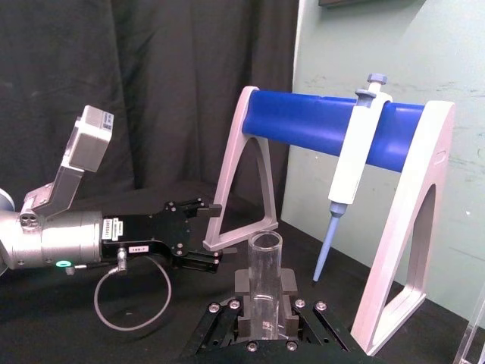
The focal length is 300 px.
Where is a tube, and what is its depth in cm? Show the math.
Pixel: (261, 302)
Edges: (250, 285), (280, 285)
Apparent size = 280 − 250 = 30 px
True size ≈ 1.5 cm
Distance from the camera = focal length × true size / apparent size = 300 × 1.5 / 30 = 15.0 cm
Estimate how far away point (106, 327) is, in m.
0.359
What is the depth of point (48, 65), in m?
0.591
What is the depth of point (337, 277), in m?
0.474
